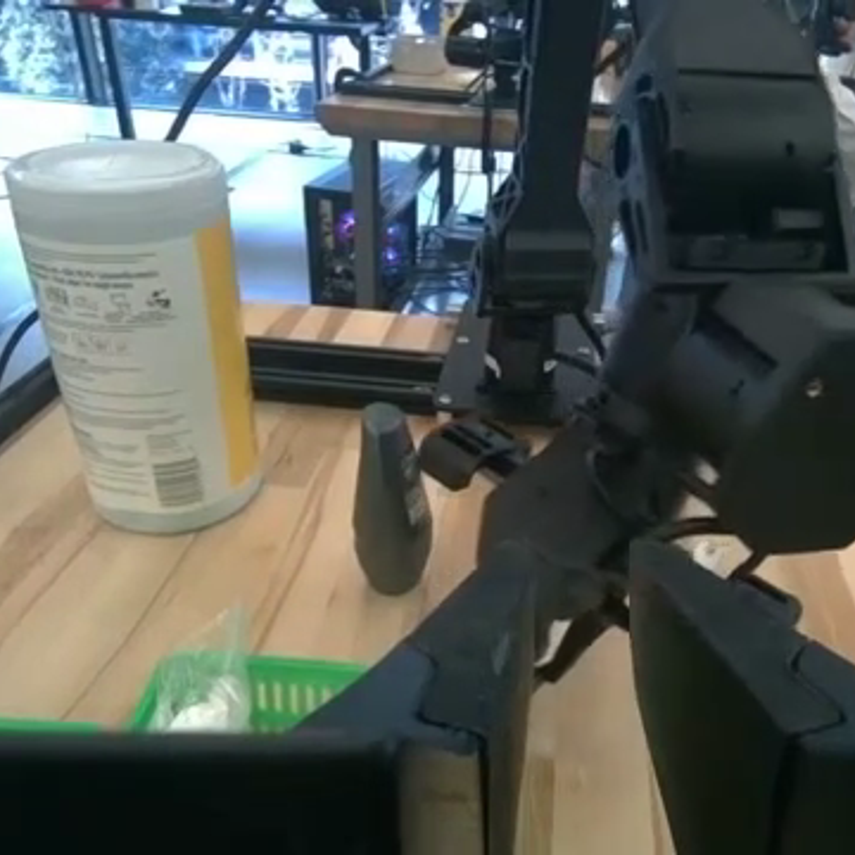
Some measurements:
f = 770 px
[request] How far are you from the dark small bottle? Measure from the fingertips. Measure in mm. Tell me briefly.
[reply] Around 312 millimetres to the dark small bottle.
